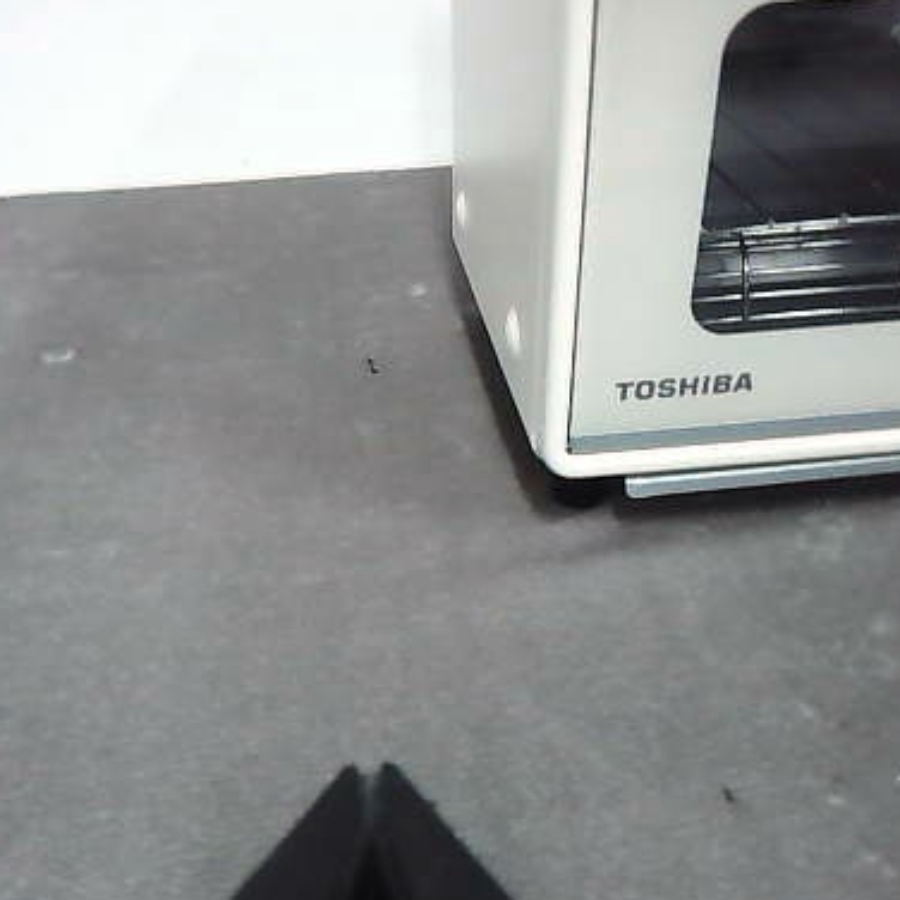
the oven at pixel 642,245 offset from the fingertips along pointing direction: 21 cm
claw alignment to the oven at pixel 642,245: right 7 cm, up 4 cm
